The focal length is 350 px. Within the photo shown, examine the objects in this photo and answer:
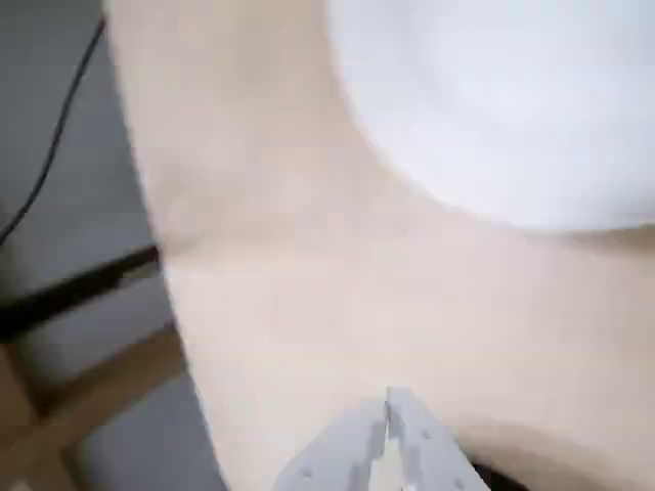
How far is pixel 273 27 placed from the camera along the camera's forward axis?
200 mm

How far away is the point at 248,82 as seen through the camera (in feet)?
0.733
